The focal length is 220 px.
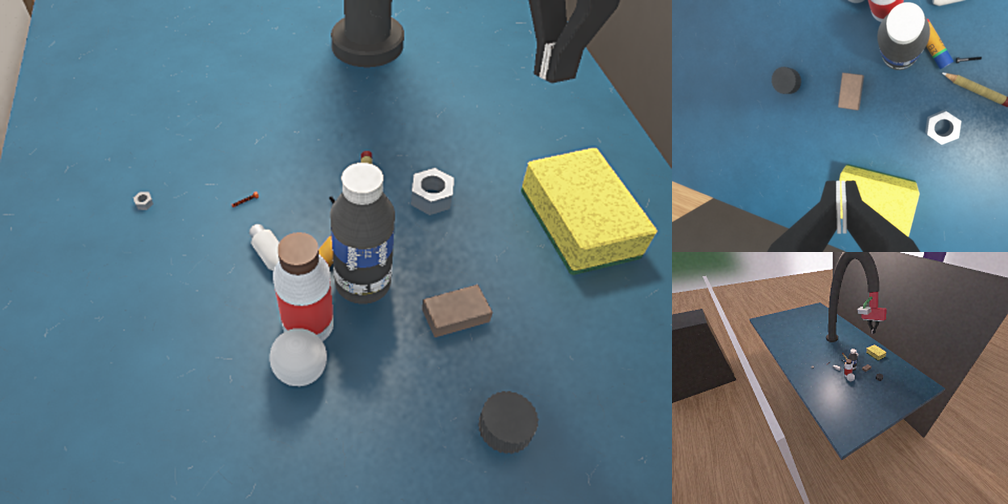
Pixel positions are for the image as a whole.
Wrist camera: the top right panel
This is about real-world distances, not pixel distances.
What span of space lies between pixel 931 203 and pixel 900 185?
0.068 meters

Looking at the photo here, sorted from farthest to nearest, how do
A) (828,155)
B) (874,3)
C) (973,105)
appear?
(828,155)
(973,105)
(874,3)

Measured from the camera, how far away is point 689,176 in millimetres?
431

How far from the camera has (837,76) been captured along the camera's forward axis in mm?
335

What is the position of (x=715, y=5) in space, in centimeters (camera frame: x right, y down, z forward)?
(-20.8, -20.1, 36.5)

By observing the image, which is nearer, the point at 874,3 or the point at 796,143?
the point at 874,3

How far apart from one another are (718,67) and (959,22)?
1.253 feet

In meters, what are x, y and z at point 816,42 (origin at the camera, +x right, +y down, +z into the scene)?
(-0.036, -0.128, 0.335)

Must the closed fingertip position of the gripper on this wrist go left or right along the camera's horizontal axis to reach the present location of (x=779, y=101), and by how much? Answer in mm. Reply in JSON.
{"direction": "left", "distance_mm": 101}

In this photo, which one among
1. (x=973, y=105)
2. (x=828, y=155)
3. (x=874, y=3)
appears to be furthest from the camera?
(x=828, y=155)

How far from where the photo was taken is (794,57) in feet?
1.137

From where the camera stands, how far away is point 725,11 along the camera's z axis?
0.363m

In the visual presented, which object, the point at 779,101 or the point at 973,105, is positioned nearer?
the point at 973,105

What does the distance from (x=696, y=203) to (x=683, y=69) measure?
126.7cm

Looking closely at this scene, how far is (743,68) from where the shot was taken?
370mm

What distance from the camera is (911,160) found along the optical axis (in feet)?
1.072

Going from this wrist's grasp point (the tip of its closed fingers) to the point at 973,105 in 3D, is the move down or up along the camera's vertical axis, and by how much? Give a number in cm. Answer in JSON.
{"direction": "up", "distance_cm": 7.0}

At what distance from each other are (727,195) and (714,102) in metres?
0.177

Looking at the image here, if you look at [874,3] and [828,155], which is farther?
[828,155]

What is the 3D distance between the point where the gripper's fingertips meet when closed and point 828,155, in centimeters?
22.1

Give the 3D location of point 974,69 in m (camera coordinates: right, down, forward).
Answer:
(0.179, -0.074, 0.291)

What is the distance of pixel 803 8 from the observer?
33.2cm

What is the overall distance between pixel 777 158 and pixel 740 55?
0.604ft

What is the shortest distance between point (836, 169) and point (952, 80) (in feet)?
0.702

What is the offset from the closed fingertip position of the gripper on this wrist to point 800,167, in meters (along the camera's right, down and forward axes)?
(-0.067, 0.028, 0.235)

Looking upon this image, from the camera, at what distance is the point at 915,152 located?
32.3 cm

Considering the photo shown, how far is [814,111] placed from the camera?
13.82 inches
